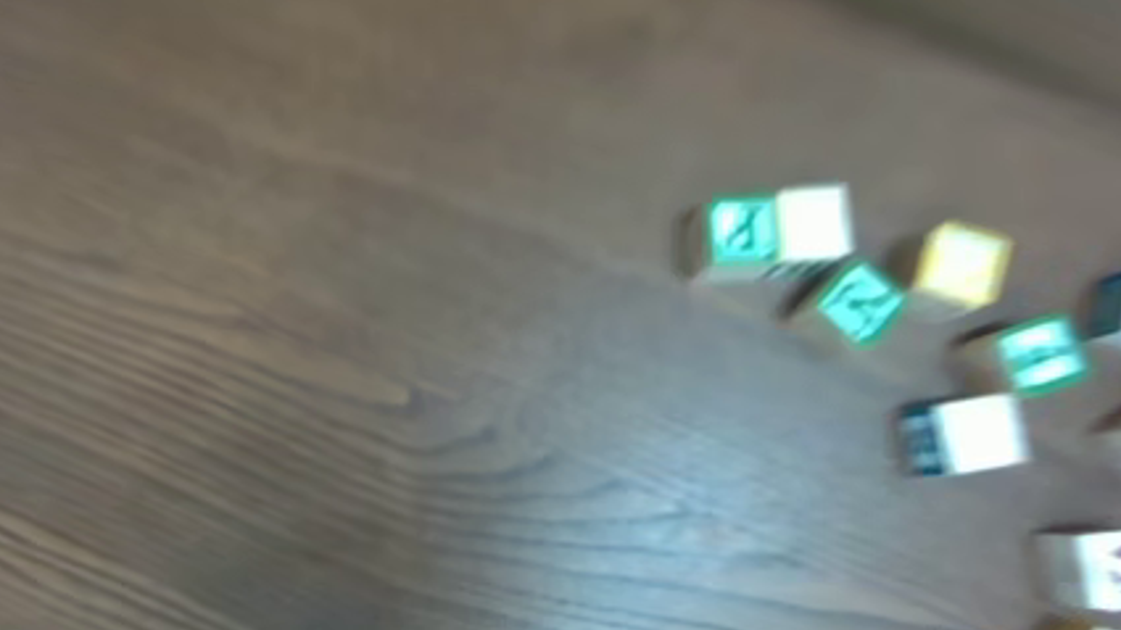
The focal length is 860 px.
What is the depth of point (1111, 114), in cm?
40.4
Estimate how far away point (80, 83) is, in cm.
40.3
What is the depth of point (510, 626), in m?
0.37
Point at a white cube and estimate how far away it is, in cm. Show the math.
Position in the image: (966, 433)
Opposite edges: (959, 398), (969, 472)
Span in pixels = √((969 − 959)² + (472 − 398)²) = 75 px
Physical span ≈ 3.0 cm
Distance = focal length × physical span ÷ span in pixels = 860 × 3.0 ÷ 75 = 34.4 cm
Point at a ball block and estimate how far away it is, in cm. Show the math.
Position in the image: (1111, 575)
Opposite edges: (1109, 531), (1109, 610)
Span in pixels = 610 − 531 = 79 px
Physical span ≈ 3.2 cm
Distance = focal length × physical span ÷ span in pixels = 860 × 3.2 ÷ 79 = 34.8 cm
